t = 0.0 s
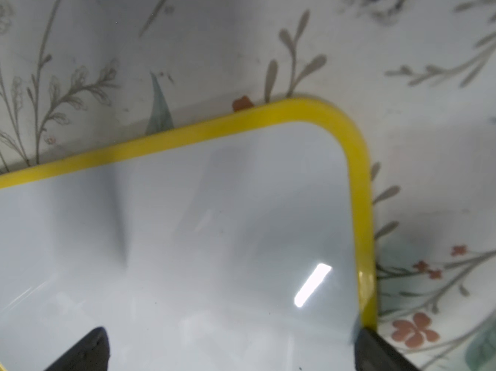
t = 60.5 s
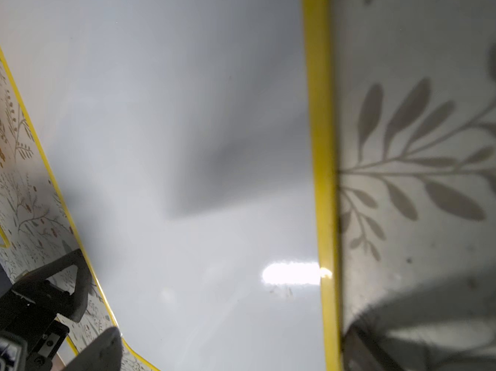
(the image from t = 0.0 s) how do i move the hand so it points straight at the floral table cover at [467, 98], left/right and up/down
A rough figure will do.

2 in to the right / 3 in up.

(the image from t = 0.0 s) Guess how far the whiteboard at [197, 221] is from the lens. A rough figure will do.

4 in.

